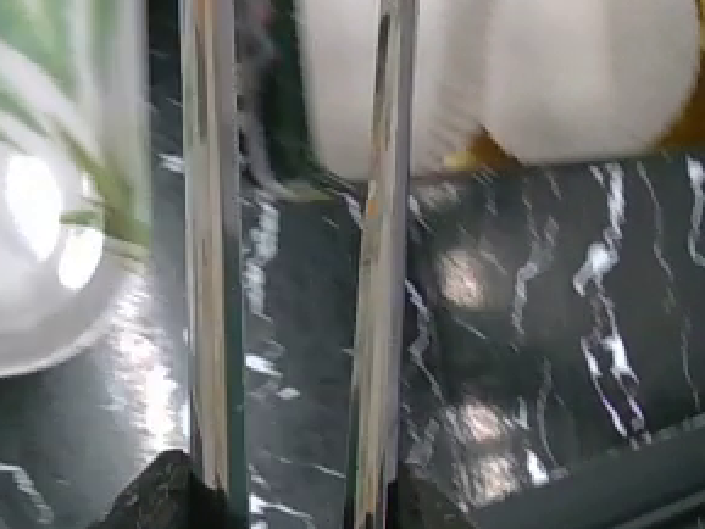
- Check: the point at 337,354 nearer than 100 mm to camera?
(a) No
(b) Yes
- a
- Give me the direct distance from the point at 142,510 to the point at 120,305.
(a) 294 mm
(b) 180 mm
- b
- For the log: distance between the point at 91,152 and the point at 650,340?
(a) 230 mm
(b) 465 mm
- a
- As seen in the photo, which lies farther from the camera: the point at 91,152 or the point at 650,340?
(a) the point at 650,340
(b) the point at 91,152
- a
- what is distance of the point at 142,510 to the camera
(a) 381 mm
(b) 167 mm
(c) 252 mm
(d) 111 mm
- d
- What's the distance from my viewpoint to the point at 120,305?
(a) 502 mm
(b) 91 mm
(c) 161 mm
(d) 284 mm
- d
